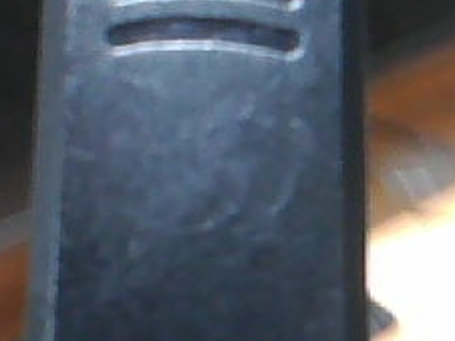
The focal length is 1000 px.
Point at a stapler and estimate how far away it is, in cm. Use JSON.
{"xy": [198, 237], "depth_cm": 8.6}
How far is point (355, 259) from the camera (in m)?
0.090
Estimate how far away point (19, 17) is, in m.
0.485
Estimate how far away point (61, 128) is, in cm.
9.0
